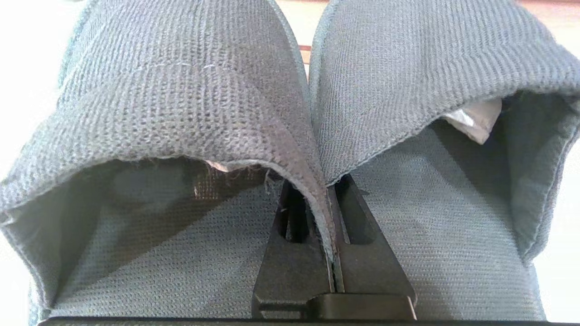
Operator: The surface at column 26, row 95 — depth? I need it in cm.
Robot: 57.9cm
